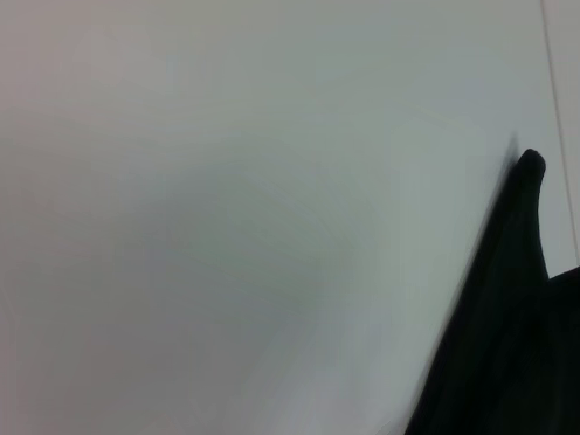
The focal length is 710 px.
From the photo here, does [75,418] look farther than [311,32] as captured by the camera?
No

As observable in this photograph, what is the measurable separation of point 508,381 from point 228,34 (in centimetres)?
20.5

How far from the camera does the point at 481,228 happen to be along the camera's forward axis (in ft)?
0.938

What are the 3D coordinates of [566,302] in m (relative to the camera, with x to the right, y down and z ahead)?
(0.128, 0.039, 0.328)

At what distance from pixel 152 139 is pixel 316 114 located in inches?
2.33

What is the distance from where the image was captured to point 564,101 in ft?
1.379

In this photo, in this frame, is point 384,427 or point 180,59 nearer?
point 180,59

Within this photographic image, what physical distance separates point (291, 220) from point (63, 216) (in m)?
0.065

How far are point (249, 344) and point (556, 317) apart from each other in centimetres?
21.4

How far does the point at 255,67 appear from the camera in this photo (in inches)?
6.11

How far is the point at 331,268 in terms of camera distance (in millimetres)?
181

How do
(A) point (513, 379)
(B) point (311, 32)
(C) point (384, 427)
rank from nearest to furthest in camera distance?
(B) point (311, 32) → (C) point (384, 427) → (A) point (513, 379)

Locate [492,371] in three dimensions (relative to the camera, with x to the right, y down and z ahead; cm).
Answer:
(8.2, 6.3, 28.7)

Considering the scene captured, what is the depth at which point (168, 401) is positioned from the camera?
0.422ft

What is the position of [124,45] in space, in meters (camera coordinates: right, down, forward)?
(-0.028, -0.029, 0.123)

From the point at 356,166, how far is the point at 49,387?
0.360ft

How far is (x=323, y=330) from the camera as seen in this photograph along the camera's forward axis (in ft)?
0.577

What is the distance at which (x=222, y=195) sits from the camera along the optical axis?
144 millimetres

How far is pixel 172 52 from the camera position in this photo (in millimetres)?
133

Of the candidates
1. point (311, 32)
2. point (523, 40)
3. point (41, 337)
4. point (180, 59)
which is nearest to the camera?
point (41, 337)

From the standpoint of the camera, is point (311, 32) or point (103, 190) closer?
point (103, 190)

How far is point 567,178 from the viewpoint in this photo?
1.391ft
